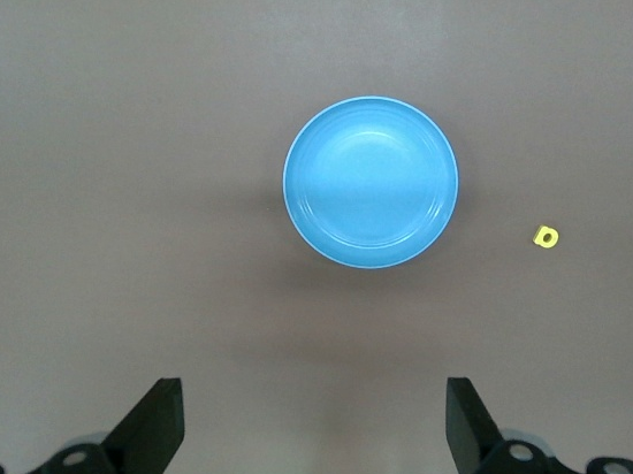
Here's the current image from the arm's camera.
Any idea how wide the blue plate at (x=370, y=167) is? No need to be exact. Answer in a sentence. Measured across, the blue plate at (x=370, y=167) comes to 20 centimeters.
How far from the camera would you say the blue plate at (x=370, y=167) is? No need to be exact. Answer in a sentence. Seen from the camera, the blue plate at (x=370, y=167) lies at a depth of 52 centimeters.
